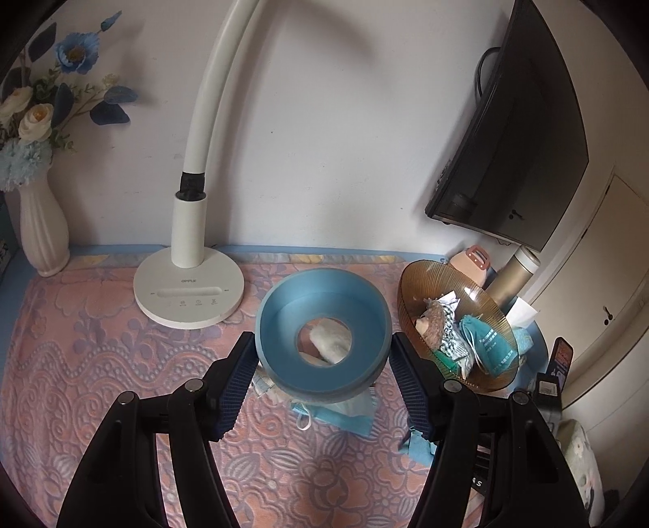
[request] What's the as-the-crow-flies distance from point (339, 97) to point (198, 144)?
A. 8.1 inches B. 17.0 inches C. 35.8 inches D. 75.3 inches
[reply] A
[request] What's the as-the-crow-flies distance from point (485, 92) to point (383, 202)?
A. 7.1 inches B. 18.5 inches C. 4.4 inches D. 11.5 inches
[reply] D
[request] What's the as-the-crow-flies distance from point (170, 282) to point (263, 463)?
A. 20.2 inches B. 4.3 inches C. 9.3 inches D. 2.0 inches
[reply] C
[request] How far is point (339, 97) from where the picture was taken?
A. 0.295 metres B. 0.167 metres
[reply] A
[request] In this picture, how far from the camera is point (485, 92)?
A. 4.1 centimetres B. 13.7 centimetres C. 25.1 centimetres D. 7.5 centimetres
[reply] C
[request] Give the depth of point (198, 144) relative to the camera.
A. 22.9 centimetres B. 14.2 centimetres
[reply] A
